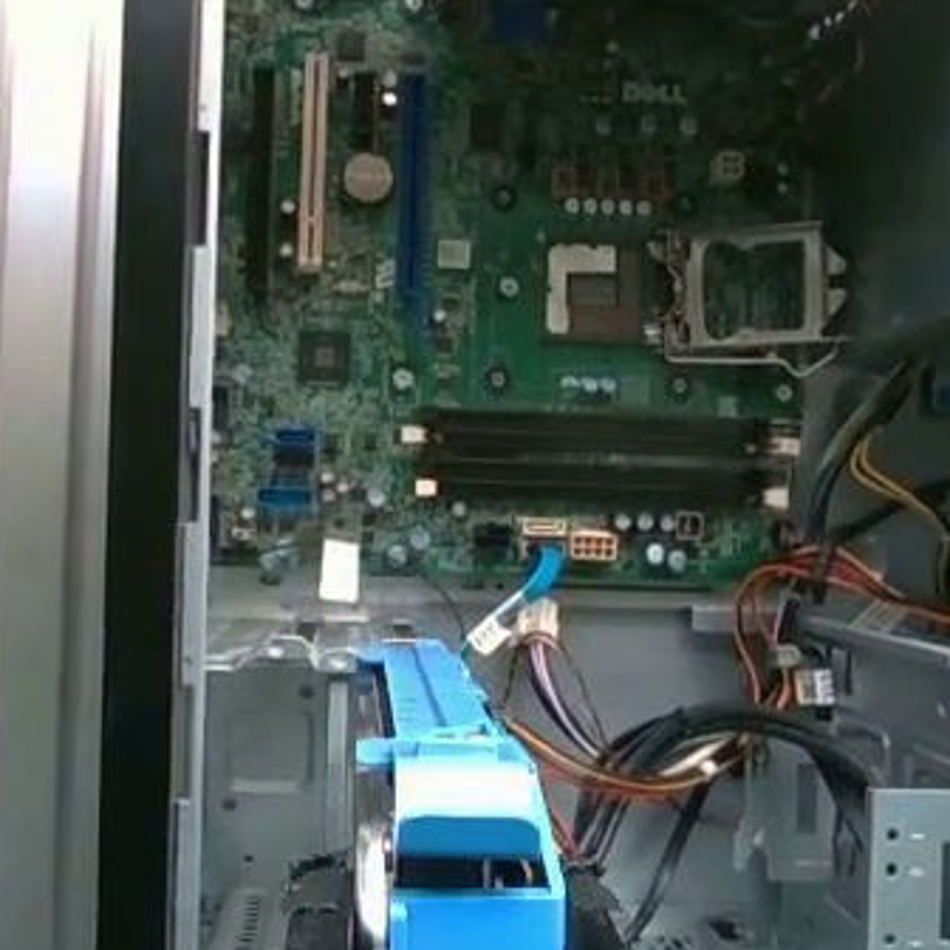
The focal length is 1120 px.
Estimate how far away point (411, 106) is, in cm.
45.8
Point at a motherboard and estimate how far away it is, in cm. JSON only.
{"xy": [530, 278], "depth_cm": 46.1}
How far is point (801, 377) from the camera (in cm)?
47.1
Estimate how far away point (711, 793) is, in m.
0.474
